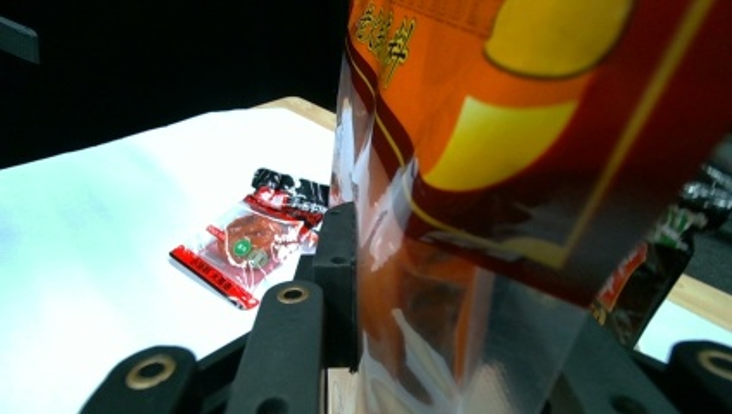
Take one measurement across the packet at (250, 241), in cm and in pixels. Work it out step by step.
True size: about 14.7 cm
Edges: (209, 283), (311, 181)
Size in the image = sqrt((311 - 209)^2 + (283 - 181)^2) = 144 px
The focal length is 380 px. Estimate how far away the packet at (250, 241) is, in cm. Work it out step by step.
Distance = focal length * true size / size in the image = 380 * 14.7 / 144 = 38.8 cm
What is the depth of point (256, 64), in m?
1.358
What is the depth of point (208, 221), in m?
0.412
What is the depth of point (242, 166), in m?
0.506
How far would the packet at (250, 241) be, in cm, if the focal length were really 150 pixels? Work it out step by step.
Distance = focal length * true size / size in the image = 150 * 14.7 / 144 = 15.3 cm
